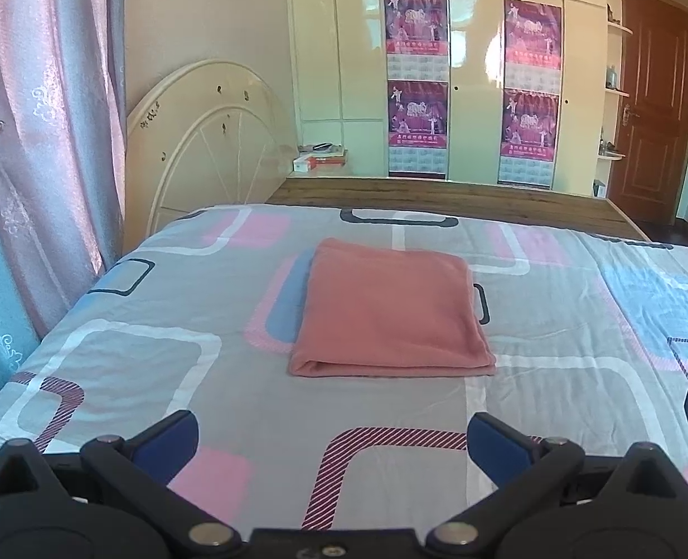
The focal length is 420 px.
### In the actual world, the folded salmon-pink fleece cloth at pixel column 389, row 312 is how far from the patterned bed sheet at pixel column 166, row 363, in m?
0.30 m

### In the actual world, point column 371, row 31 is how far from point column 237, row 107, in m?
1.25 m

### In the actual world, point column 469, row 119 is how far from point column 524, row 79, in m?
0.49 m

